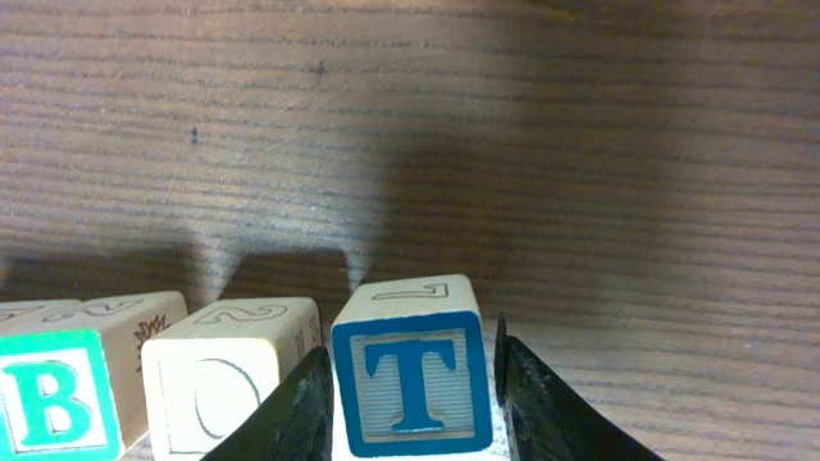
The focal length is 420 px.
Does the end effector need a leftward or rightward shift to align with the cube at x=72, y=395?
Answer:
left
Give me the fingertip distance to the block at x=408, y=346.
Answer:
2 centimeters
